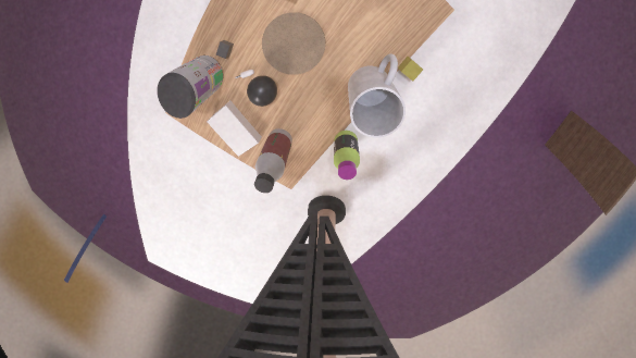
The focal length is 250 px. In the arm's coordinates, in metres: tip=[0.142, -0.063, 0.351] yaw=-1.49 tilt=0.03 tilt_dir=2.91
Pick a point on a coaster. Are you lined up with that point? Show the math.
Coaster: pixel (294, 42)
Where the gripper would land: (333, 62)
Gap right in the image ≈ -0.062 m
Gap up in the image ≈ 0.034 m
Image right, in the arm's axes = (cos(yaw), sin(yaw)) = (cos(-1.49), sin(-1.49)) = (0.081, -0.997)
Image up, in the arm's axes = (-sin(yaw), cos(yaw)) = (0.997, 0.081)
Move = gap right × image right + gap up × image up = -0.062 × (0.081, -0.997) + 0.034 × (0.997, 0.081) = (0.029, 0.065) m
New position = tip + move = (0.142, -0.063) + (0.029, 0.065) = (0.171, 0.002) m
Length of the move = √(0.029² + 0.065²) = 0.071 m
Lined up (within 0.02 m)? 0.071 ≥ 0.02, so no
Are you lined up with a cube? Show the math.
Cube: pixel (410, 69)
Where the gripper would land: (333, 62)
Gap right in the image ≈ 0.122 m
Gap up in the image ≈ -0.001 m
Image right, in the arm's axes = (cos(yaw), sin(yaw)) = (cos(-1.49), sin(-1.49)) = (0.081, -0.997)
Image up, in the arm's axes = (-sin(yaw), cos(yaw)) = (0.997, 0.081)
Move = gap right × image right + gap up × image up = 0.122 × (0.081, -0.997) + (-0.001) × (0.997, 0.081) = (0.009, -0.122) m
New position = tip + move = (0.142, -0.063) + (0.009, -0.122) = (0.151, -0.185) m
Length of the move = √(0.009² + (-0.122)²) = 0.122 m
Lined up (within 0.02 m)? 0.122 ≥ 0.02, so no
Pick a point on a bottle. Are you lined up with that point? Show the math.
Bottle: pixel (346, 153)
Where the gripper would land: (333, 62)
Gap right in the image ≈ 0.022 m
Gap up in the image ≈ -0.132 m
Image right, in the arm's axes = (cos(yaw), sin(yaw)) = (cos(-1.49), sin(-1.49)) = (0.081, -0.997)
Image up, in the arm's axes = (-sin(yaw), cos(yaw)) = (0.997, 0.081)
Move = gap right × image right + gap up × image up = 0.022 × (0.081, -0.997) + (-0.132) × (0.997, 0.081) = (-0.130, -0.033) m
New position = tip + move = (0.142, -0.063) + (-0.130, -0.033) = (0.012, -0.096) m
Length of the move = √((-0.130)² + (-0.033)²) = 0.134 m
Lined up (within 0.02 m)? 0.134 ≥ 0.02, so no
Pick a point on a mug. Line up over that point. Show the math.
Mug: pixel (376, 103)
Where the gripper would land: (333, 62)
Gap right in the image ≈ 0.076 m
Gap up in the image ≈ -0.073 m
Image right, in the arm's axes = (cos(yaw), sin(yaw)) = (cos(-1.49), sin(-1.49)) = (0.081, -0.997)
Image up, in the arm's axes = (-sin(yaw), cos(yaw)) = (0.997, 0.081)
Move = gap right × image right + gap up × image up = 0.076 × (0.081, -0.997) + (-0.073) × (0.997, 0.081) = (-0.067, -0.082) m
New position = tip + move = (0.142, -0.063) + (-0.067, -0.082) = (0.075, -0.145) m
Length of the move = √((-0.067)² + (-0.082)²) = 0.106 m
Lined up before the move (within 0.02 m)? 0.106 ≥ 0.02, so no
